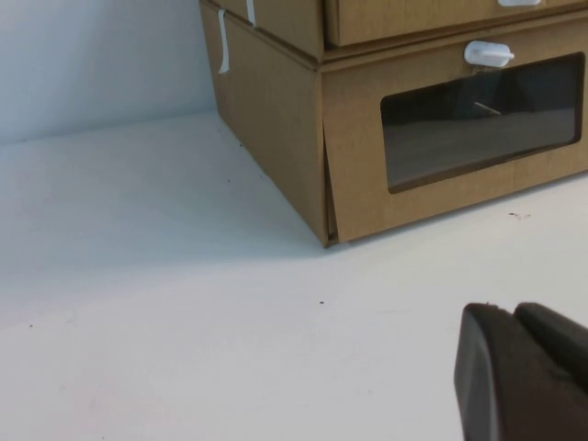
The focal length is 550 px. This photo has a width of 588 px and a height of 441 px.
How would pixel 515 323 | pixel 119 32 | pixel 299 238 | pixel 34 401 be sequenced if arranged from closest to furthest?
1. pixel 515 323
2. pixel 34 401
3. pixel 299 238
4. pixel 119 32

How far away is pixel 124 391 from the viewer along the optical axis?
0.33m

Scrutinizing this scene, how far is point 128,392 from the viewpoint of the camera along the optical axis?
0.33 meters

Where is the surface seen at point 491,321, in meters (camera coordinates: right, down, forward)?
(0.038, 0.018, 0.106)

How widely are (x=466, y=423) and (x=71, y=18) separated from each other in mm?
668

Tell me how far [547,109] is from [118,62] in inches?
19.18

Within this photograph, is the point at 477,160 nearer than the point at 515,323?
No

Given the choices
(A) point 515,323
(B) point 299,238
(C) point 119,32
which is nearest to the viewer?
(A) point 515,323

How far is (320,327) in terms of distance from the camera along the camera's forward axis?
0.37 metres

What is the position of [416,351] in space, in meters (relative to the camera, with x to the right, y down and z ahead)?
(0.078, 0.075, 0.341)

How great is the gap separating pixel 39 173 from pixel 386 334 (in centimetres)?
44.4

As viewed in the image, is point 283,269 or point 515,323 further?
point 283,269

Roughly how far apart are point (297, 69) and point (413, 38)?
0.08m

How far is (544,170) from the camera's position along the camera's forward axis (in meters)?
0.48

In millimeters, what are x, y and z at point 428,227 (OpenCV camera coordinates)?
(115, 0, 456)

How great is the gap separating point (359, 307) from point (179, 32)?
45.9 cm

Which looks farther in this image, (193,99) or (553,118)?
(193,99)

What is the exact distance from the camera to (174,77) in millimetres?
709

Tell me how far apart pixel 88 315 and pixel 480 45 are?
1.092 feet

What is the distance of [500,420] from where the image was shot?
76mm

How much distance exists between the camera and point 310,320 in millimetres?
373

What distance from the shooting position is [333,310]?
38.0cm

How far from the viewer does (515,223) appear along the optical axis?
44.9 centimetres
